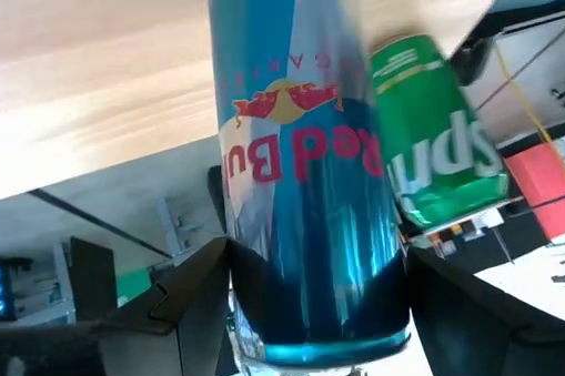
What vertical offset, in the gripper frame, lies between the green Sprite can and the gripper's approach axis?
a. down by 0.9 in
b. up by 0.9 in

b.

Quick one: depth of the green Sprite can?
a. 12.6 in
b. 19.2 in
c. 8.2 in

c.

